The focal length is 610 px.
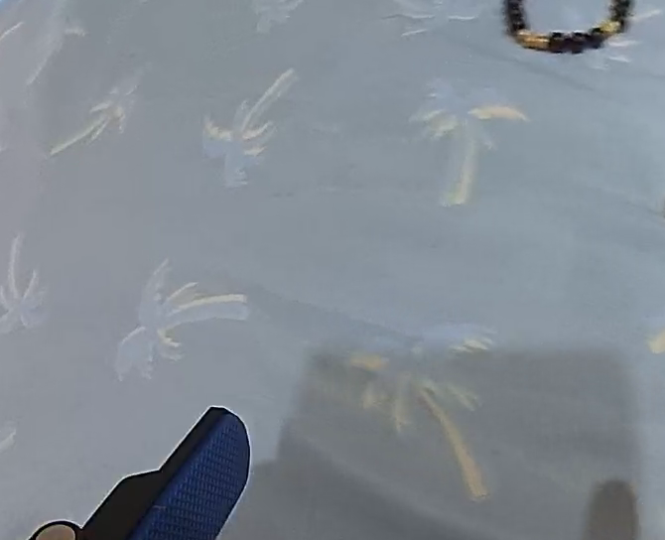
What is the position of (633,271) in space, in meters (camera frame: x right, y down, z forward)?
(0.087, 0.001, 0.162)

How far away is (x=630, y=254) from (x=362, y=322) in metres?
0.08

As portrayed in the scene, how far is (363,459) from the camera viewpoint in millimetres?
159

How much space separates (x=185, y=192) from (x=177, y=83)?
69mm

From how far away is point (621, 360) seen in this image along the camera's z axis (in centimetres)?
15.1

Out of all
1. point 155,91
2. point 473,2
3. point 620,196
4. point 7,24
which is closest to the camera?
point 620,196

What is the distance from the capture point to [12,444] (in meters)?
0.20

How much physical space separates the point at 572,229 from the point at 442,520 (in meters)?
0.10

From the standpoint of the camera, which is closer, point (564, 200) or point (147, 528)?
point (147, 528)

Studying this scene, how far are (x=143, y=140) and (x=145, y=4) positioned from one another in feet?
0.40

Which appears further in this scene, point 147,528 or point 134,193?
point 134,193

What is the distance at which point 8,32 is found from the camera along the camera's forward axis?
366 millimetres

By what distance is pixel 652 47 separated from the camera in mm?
206

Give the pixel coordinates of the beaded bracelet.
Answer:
(570, 8)

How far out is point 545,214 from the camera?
0.592ft

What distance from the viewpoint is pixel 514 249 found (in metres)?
0.18

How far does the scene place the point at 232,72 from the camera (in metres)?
0.26

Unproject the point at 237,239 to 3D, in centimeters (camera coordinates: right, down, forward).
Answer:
(-3.3, -1.0, 21.0)
